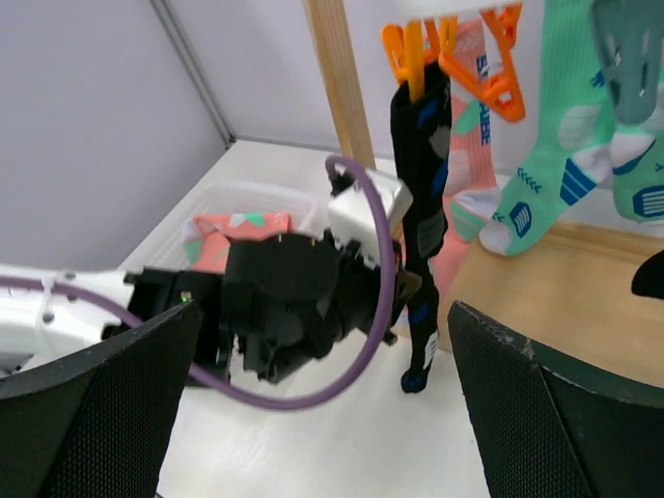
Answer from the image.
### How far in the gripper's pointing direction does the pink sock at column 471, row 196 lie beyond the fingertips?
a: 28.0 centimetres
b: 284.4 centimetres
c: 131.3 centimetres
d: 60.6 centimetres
a: 28.0 centimetres

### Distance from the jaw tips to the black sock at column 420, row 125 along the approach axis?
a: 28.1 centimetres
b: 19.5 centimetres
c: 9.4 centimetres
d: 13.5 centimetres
b: 19.5 centimetres

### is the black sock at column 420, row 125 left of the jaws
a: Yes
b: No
b: No

